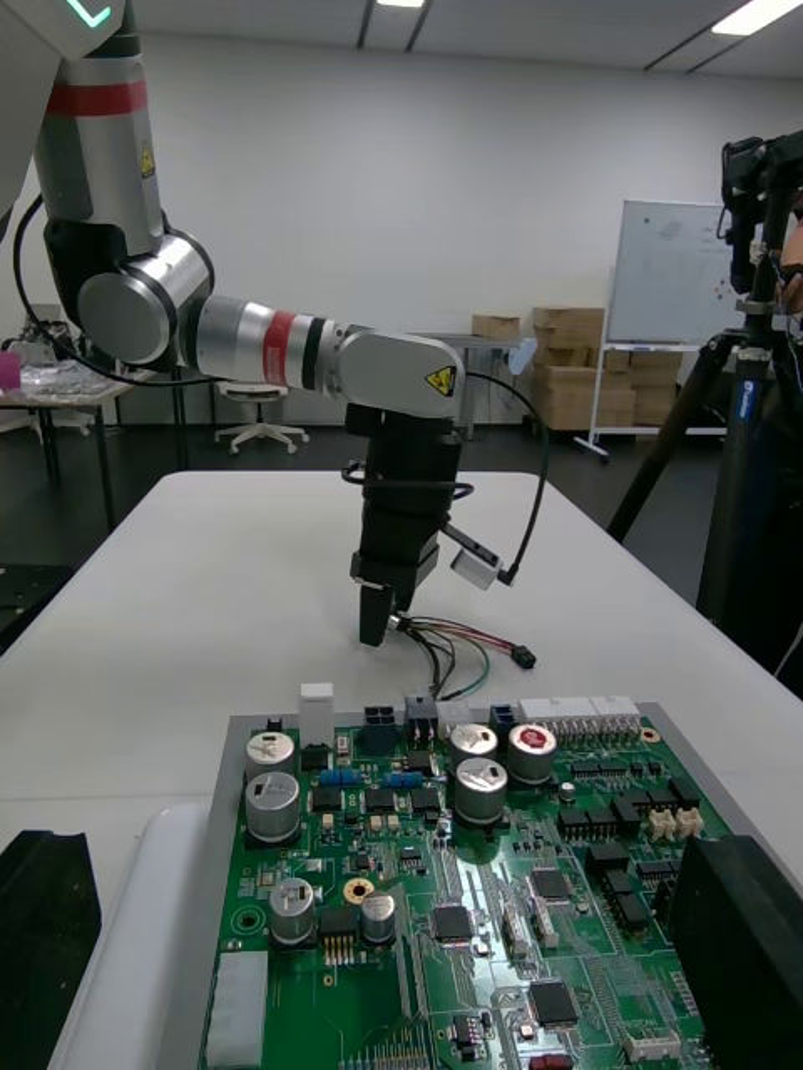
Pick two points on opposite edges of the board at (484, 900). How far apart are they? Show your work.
Actual size: about 13.2 cm
Opposite edges: (224, 909), (659, 894)
Size in the image = sqrt((659 - 224)^2 + (909 - 894)^2) = 435 px
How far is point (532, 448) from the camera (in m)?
5.093
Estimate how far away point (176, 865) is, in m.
0.250
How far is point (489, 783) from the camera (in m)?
0.225
